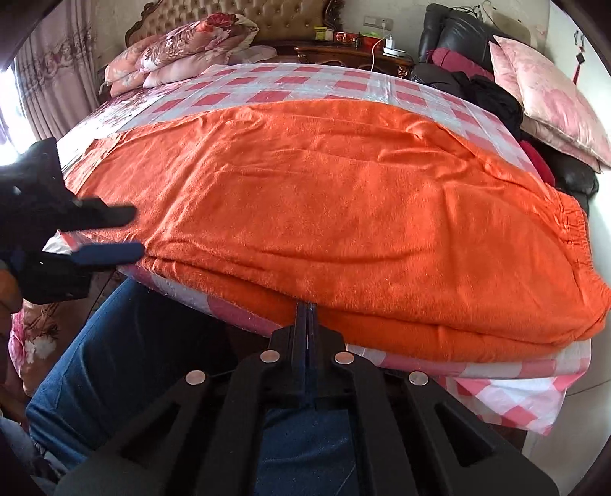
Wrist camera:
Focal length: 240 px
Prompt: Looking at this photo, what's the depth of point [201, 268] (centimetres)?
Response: 14.6 cm

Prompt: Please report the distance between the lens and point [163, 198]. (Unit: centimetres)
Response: 18.0 cm

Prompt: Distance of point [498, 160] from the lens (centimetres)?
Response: 17.6 cm

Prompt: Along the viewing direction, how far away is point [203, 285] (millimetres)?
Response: 142 mm

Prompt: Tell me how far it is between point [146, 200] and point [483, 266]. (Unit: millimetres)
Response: 281 mm

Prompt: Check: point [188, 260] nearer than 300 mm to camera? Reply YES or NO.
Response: YES

